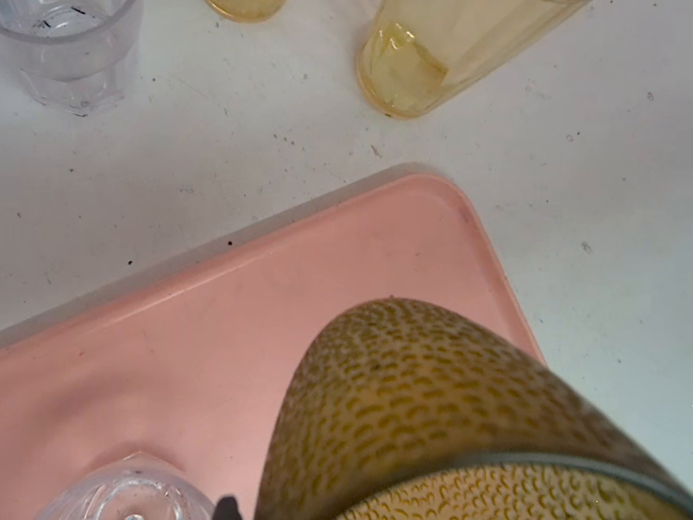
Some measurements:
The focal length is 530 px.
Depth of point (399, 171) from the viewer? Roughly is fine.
342mm.
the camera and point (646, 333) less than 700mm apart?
Yes.
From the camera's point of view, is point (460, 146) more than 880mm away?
No.
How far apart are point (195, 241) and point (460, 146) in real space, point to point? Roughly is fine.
181mm.
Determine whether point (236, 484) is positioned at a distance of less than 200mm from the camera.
No.
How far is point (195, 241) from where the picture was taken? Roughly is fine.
291mm.
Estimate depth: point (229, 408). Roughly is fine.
281mm.
